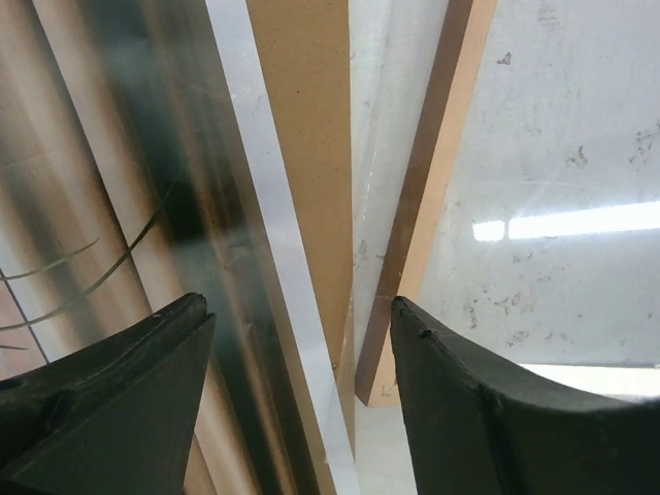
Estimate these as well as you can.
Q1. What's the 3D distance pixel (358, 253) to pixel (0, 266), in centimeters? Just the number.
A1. 17.3

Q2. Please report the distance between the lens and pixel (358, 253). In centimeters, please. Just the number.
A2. 25.8

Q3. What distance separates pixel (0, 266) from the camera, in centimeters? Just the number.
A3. 18.2

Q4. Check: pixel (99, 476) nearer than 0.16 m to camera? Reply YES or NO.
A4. YES.

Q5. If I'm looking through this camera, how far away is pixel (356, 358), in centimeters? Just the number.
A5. 27.2

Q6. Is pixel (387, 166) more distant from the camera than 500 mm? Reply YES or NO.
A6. NO.

